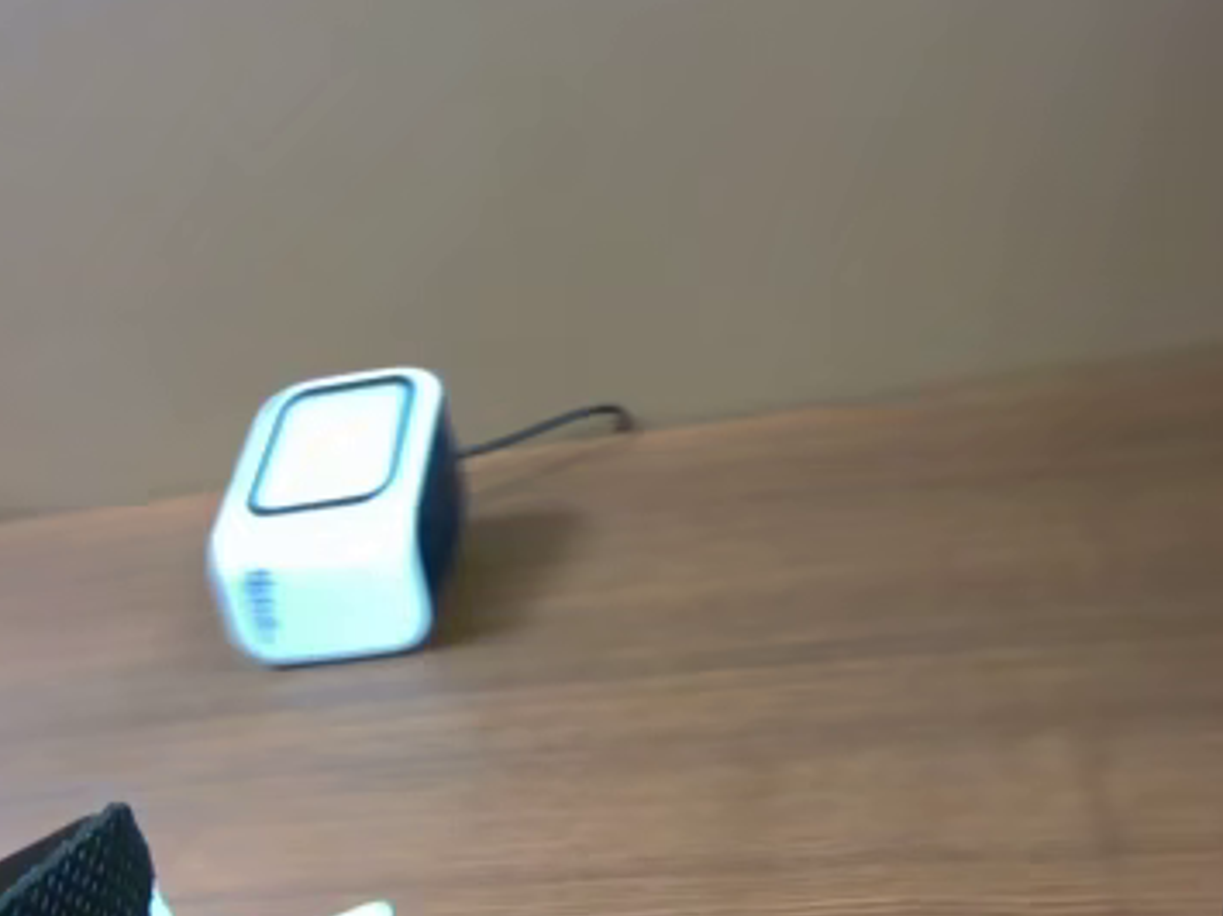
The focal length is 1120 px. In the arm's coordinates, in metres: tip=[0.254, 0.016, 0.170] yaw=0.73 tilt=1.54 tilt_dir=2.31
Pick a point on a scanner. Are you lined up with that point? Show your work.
Scanner: at (332, 518)
Where the gripper would land if lowered straight down: below the picture
Gap right in the picture ~ -0.177 m
Gap up in the picture ~ 0.336 m
Picture right, in the arm's axes = (cos(yaw), sin(yaw)) = (cos(0.73), sin(0.73)) = (0.745, 0.667)
Picture up, in the arm's axes = (-sin(yaw), cos(yaw)) = (-0.667, 0.745)
Move = gap right * picture right + gap up * picture up = -0.177 * (0.745, 0.667) + 0.336 * (-0.667, 0.745) = (-0.356, 0.132) m
New position = tip + move = (0.254, 0.016) + (-0.356, 0.132) = (-0.102, 0.148) m
Length of the move = sqrt((-0.356)**2 + 0.132**2) = 0.380 m
Lined up (within 0.02 m)? 0.380 >= 0.02, so no
